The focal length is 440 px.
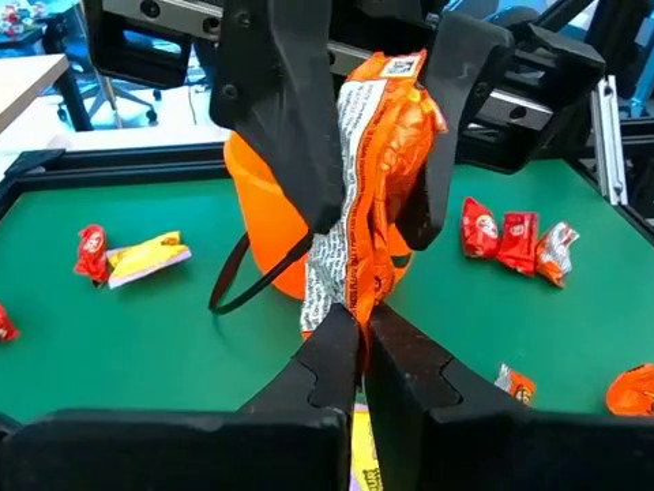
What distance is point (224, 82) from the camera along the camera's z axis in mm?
145

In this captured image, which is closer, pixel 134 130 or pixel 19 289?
pixel 19 289

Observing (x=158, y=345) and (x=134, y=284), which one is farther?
(x=134, y=284)

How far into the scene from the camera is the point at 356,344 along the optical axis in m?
0.083

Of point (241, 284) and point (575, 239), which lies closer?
point (241, 284)

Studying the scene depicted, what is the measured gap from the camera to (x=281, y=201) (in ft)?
0.996

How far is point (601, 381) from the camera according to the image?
0.343m

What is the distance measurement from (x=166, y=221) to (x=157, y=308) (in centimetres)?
13.5

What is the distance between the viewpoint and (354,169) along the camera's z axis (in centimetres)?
10.5

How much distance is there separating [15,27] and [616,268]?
1.885 meters

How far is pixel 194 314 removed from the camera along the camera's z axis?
387mm

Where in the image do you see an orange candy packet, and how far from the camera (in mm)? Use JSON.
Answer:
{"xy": [376, 177], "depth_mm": 104}

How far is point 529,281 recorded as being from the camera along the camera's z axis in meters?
0.425

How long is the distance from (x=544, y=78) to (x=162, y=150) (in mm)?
519

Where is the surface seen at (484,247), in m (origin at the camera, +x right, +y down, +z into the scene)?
(0.152, 0.002, 0.438)

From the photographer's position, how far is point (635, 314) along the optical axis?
395mm

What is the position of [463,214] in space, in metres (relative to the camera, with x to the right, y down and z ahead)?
(0.145, -0.033, 0.478)

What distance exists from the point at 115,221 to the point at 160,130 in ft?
0.716
